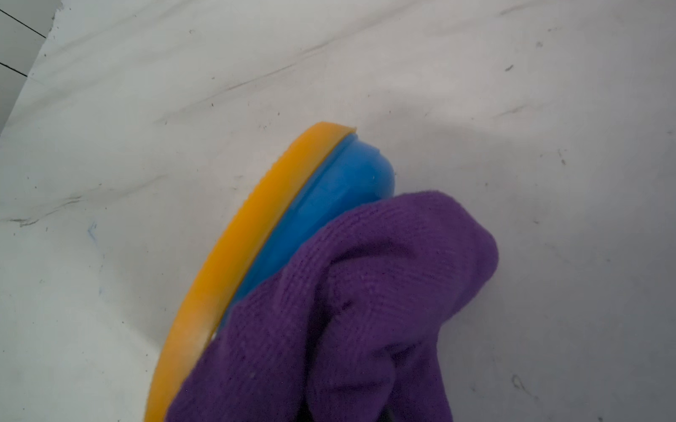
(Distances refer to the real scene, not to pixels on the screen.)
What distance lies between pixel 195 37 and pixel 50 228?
20.8 centimetres

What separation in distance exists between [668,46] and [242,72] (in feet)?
0.757

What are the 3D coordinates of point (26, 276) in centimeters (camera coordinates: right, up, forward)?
(-28.1, -5.5, 26.1)

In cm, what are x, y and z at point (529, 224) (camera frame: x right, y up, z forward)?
(8.4, -0.6, 12.1)

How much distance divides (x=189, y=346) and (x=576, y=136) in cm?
16.5

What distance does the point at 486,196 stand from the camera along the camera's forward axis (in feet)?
0.427

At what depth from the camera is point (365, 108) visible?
16.4 cm

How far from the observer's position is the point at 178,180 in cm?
21.3

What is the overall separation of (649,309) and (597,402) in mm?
37

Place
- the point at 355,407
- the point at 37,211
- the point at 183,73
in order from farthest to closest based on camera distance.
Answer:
the point at 37,211 → the point at 183,73 → the point at 355,407

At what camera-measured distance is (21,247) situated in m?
0.275

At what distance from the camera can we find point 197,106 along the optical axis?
0.223 m

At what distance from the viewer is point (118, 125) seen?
0.852 ft

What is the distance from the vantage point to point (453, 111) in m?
0.144

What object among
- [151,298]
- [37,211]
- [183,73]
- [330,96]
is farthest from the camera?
[37,211]

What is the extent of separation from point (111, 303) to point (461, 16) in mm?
289

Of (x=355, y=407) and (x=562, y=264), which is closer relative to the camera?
(x=355, y=407)

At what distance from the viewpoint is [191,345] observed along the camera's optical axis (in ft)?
0.255

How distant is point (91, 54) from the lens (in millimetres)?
312

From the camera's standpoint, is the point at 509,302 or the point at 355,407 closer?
the point at 355,407

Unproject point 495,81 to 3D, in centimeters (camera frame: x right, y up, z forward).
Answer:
(7.9, 6.0, 14.0)

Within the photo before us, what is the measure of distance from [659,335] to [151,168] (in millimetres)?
302

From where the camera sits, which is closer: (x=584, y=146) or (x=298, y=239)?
(x=298, y=239)
